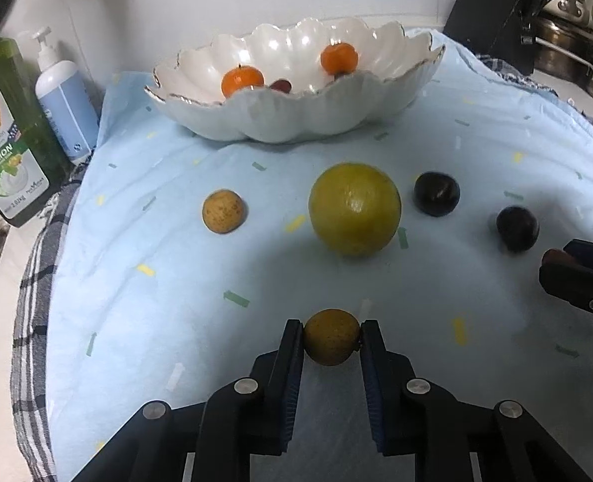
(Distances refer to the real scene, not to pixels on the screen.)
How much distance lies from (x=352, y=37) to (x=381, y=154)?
0.22m

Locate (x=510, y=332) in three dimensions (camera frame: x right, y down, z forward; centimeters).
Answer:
(10.3, 4.4, 11.8)

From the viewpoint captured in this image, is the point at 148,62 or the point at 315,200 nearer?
the point at 315,200

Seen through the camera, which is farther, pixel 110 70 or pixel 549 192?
pixel 110 70

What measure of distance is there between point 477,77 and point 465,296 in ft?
1.17

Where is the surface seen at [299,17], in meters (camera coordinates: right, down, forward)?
(-0.006, -0.328, 0.363)

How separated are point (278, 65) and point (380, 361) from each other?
0.38 m

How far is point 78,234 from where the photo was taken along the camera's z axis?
20.8 centimetres

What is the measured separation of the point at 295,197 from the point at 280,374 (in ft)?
0.44

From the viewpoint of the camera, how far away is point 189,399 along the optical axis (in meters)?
0.12

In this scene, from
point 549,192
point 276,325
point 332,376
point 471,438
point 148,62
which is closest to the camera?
point 471,438

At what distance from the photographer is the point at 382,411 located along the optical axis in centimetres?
6.7

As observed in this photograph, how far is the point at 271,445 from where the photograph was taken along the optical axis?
62 millimetres

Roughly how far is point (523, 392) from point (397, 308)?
0.08 meters

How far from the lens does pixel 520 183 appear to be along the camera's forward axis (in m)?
0.18

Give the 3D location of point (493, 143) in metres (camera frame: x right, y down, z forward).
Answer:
(0.167, -0.087, 0.216)

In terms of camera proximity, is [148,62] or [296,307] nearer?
[296,307]

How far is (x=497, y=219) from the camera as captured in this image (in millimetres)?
154

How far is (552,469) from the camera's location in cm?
3.5

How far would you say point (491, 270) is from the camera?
0.14 m

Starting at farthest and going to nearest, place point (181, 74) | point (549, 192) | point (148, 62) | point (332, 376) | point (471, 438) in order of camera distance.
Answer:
point (148, 62), point (181, 74), point (549, 192), point (332, 376), point (471, 438)

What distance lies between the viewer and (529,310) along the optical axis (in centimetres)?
12.2

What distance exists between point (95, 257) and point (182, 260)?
0.08 meters
